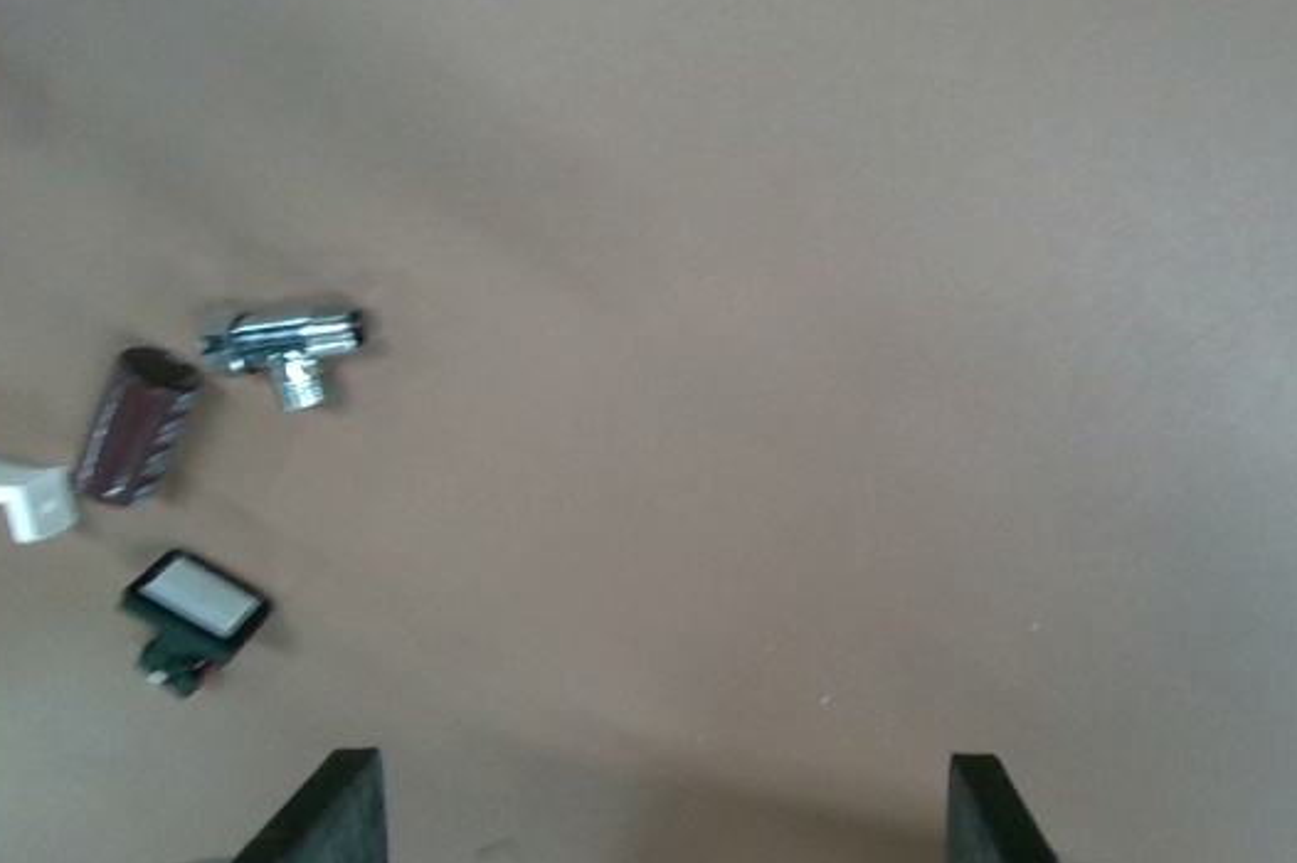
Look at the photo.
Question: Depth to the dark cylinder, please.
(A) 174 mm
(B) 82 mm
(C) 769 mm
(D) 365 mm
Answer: (D)

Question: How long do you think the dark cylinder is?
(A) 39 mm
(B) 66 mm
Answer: (B)

